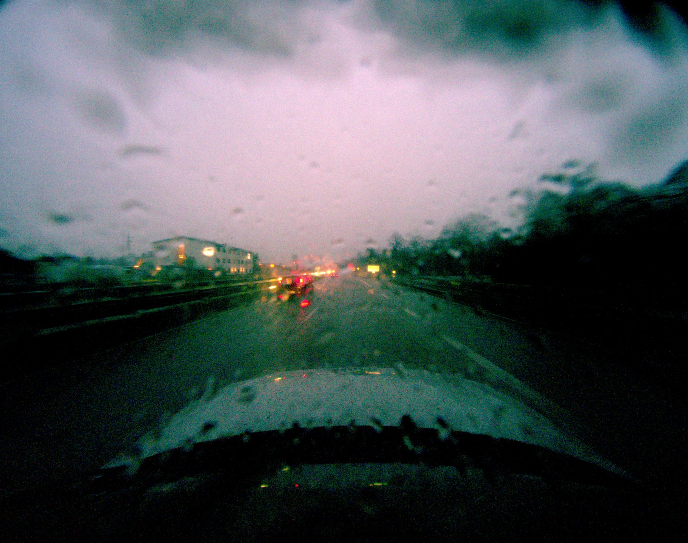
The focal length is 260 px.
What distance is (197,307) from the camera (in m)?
10.7

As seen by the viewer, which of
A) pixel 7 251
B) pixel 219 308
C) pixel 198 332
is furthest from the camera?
pixel 7 251

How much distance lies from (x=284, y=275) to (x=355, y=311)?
4.57 metres

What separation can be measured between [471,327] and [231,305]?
10.5 metres

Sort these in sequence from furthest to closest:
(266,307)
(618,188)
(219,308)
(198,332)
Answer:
(618,188) > (266,307) > (219,308) > (198,332)

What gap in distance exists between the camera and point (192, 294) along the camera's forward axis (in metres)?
10.2

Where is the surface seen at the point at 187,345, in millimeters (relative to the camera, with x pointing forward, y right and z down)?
(5555, -3487, 1616)

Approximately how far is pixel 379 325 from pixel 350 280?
6019 centimetres

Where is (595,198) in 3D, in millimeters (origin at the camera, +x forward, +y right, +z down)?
(18612, 17831, -5094)

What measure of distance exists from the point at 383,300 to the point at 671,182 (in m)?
49.5

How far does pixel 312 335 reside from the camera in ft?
20.5

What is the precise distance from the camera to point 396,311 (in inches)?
379

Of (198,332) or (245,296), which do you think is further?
(245,296)

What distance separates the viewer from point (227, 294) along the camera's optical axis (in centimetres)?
1376

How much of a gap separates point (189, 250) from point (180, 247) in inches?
103

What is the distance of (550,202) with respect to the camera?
77.1 ft

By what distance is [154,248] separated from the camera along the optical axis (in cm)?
6712

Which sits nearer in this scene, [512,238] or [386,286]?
[512,238]

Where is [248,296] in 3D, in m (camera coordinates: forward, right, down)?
(15.19, -5.90, 1.56)

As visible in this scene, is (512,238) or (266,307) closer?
(266,307)

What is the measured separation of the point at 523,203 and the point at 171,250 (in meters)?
77.2

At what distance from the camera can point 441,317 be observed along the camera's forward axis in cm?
863

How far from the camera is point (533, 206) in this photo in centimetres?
3048
